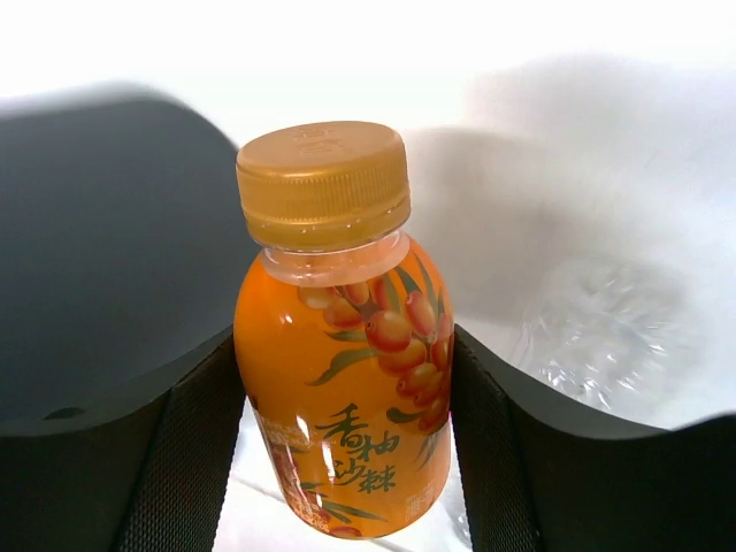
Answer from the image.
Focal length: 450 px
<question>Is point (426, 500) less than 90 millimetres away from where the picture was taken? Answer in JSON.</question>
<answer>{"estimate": false}</answer>
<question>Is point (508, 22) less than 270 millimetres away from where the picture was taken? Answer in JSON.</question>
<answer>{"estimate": true}</answer>
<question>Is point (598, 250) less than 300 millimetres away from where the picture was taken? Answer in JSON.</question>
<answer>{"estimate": true}</answer>
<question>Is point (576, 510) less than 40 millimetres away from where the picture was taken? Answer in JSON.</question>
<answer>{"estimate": false}</answer>
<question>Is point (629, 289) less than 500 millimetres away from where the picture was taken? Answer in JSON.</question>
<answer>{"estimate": true}</answer>
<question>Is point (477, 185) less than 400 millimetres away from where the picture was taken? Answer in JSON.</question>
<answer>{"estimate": true}</answer>
